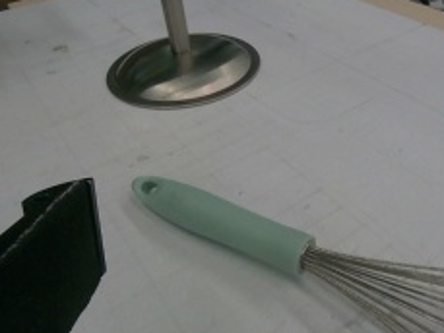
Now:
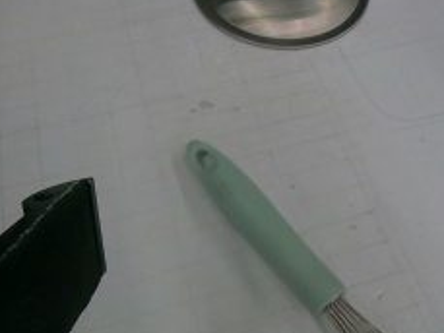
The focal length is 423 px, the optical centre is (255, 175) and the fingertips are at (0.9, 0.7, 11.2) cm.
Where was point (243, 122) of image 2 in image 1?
[180, 161]
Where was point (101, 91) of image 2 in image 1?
[40, 175]
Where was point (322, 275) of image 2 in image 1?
[287, 233]
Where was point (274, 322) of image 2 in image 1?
[261, 304]
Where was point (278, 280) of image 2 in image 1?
[252, 268]
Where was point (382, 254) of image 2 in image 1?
[342, 218]
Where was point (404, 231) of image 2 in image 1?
[353, 195]
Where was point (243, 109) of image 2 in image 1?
[177, 152]
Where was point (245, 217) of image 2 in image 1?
[201, 214]
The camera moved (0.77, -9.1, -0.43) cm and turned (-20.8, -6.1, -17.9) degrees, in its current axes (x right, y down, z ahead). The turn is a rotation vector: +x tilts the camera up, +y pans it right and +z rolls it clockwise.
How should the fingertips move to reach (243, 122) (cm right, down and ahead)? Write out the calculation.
Same point in image 1: (180, 161)
Lens distortion: small
Without the rotation = (180, 161) rotated by (20.8, 6.1, 17.9) degrees = (255, -16)
Parallax in y = -16 - 122 = -138 px
Pixels from centre = -16 - 175 = -191 px
Depth = (focal length * move down - pixels from centre * move ahead) / parallax = (423 * (-9.1) - (-191) * (-0.43)) / (-138) = (-3849.3 - 82.13) / (-138) = -3931.43 / (-138) = 28.5 cm
Right of the camera = (x - centre x) * depth / focal length = (243 - 255) * 28.5 / 423 = -0.8 cm
Down from the camera = (y - centre y) * depth / focal length = (122 - 175) * 28.5 / 423 = -3.6 cm
From the fingertips = (right, down, depth) - fingertips = (-0.8, -3.6, 28.5) - (0.9, 0.7, 11.2) = (-1.7, -4.3, 17.3) cm
Between the fingers? no
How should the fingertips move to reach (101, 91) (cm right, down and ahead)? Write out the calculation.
Same point in image 1: (40, 175)
Lens distortion: small
Without the rotation = (40, 175) rotated by (20.8, 6.1, 17.9) degrees = (112, -44)
Parallax in y = -44 - 91 = -135 px
Pixels from centre = -44 - 175 = -219 px
Depth = (focal length * move down - pixels from centre * move ahead) / parallax = (423 * (-9.1) - (-219) * (-0.43)) / (-135) = (-3849.3 - 94.17) / (-135) = -3943.47 / (-135) = 29.2 cm
Right of the camera = (x - centre x) * depth / focal length = (101 - 255) * 29.2 / 423 = -10.6 cm
Down from the camera = (y - centre y) * depth / focal length = (91 - 175) * 29.2 / 423 = -5.8 cm
From the fingertips = (right, down, depth) - fingertips = (-10.6, -5.8, 29.2) - (0.9, 0.7, 11.2) = (-11.5, -6.5, 18.0) cm
Between the fingers? no
